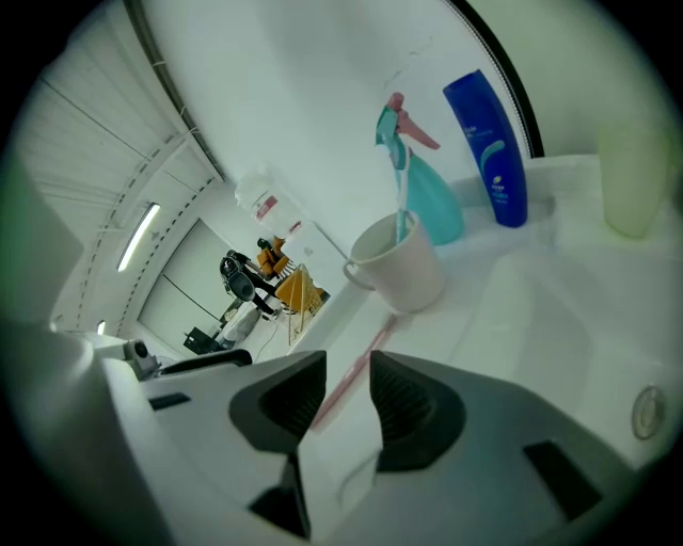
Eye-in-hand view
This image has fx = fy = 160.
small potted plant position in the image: can't see any small potted plant
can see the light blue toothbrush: yes
